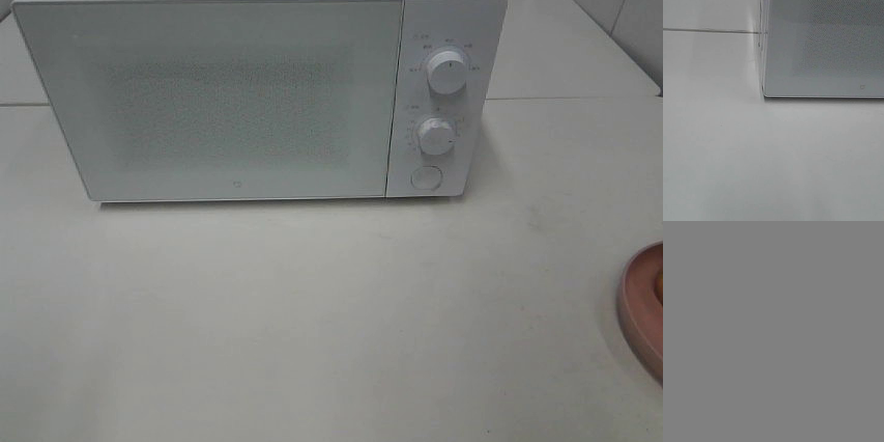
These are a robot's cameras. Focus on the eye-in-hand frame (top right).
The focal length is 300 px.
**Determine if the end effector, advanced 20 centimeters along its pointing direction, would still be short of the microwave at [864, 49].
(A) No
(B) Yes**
B

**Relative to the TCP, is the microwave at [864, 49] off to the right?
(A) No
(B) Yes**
B

